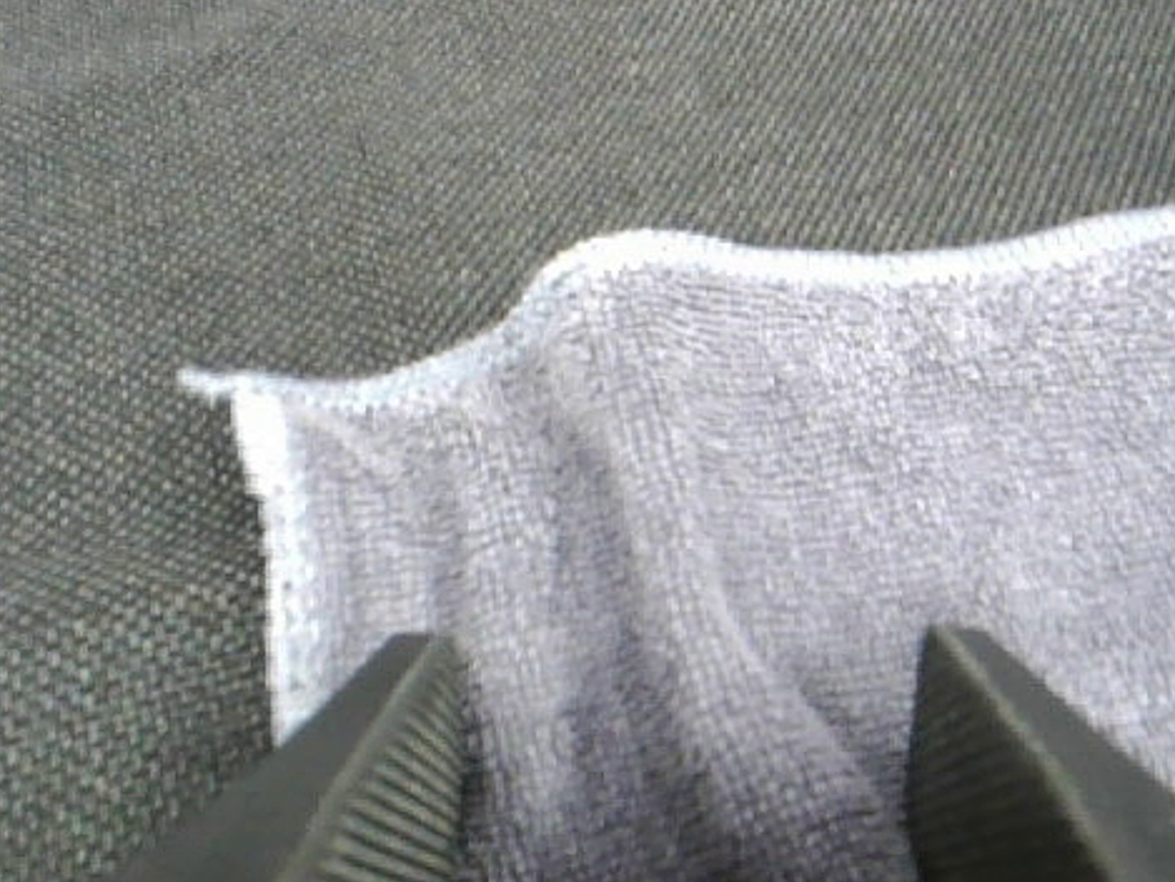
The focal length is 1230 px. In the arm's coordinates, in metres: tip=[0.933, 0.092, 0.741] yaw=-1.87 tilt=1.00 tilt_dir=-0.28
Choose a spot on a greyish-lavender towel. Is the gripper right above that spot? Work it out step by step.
Greyish-lavender towel: pixel (1168, 449)
Where the gripper would land: (680, 734)
Error right in the picture ≈ 0.059 m
Error up in the picture ≈ 0.038 m
Picture right, in the arm's axes = (cos(yaw), sin(yaw)) = (cos(-1.87), sin(-1.87)) = (-0.295, -0.956)
Picture up, in the arm's axes = (-sin(yaw), cos(yaw)) = (0.956, -0.295)
Move = error right × picture right + error up × picture up = 0.059 × (-0.295, -0.956) + 0.038 × (0.956, -0.295) = (0.019, -0.068) m
New position = tip + move = (0.933, 0.092) + (0.019, -0.068) = (0.952, 0.024) m
Distance to move = √(0.019² + (-0.068)²) = 0.071 m
Lined up (within 0.02 m)? 0.071 ≥ 0.02, so no
